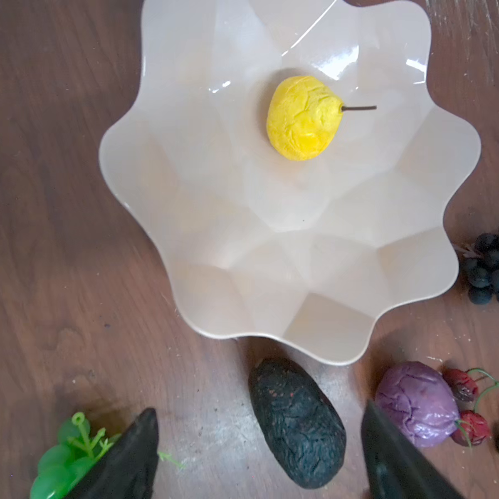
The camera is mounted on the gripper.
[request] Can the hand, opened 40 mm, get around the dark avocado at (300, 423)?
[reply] No.
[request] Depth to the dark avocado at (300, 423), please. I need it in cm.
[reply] 18.8 cm or so.
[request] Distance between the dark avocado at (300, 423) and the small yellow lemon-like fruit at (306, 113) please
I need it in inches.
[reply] About 7.8 in.
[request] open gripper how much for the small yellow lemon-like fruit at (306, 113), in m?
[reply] About 0.053 m.
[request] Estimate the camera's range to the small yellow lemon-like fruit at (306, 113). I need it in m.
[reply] It's 0.194 m away.
